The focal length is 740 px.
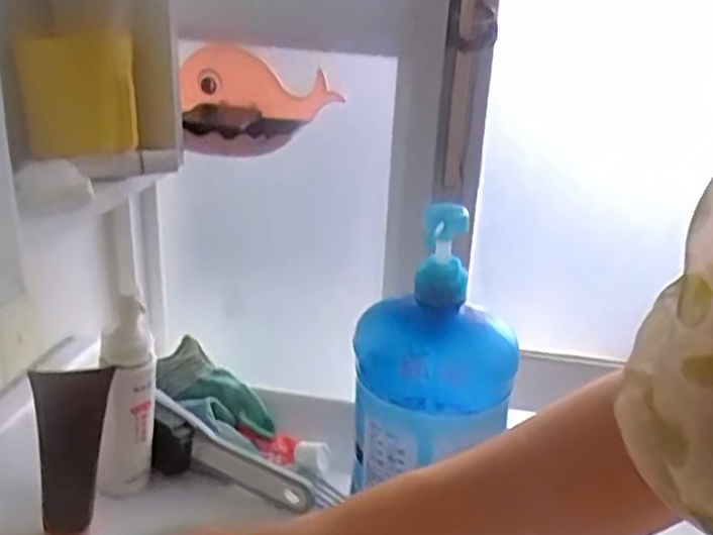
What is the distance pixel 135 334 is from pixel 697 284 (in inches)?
16.27

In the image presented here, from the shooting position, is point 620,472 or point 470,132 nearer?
point 620,472

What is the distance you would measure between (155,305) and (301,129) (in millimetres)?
306

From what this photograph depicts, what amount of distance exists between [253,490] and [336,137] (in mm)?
331

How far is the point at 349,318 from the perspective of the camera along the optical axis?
812mm

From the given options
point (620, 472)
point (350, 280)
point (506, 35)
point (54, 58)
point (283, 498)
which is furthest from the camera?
point (350, 280)

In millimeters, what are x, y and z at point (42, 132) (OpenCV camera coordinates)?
(-272, -117, 639)

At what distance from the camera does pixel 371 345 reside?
529 mm

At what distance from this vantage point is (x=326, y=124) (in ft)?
2.28

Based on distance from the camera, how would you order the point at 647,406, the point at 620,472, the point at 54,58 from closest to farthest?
1. the point at 647,406
2. the point at 620,472
3. the point at 54,58

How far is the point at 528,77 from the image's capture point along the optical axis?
2.400 ft

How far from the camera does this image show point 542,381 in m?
0.75

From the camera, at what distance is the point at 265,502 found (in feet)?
1.98

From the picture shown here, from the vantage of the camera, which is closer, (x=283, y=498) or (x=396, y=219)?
(x=283, y=498)

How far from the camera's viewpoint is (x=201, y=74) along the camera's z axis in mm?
713

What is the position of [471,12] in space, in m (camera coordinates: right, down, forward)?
(0.101, -0.224, 0.647)

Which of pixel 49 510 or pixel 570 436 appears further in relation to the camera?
pixel 49 510

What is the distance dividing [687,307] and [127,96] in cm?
56.2

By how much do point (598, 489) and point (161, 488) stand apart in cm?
37.1

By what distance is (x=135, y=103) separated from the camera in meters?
0.72

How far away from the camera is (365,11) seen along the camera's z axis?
0.63 m

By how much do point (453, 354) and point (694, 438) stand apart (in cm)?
21.9

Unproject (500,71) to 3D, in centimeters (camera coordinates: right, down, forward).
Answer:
(13.8, -18.8, 70.6)
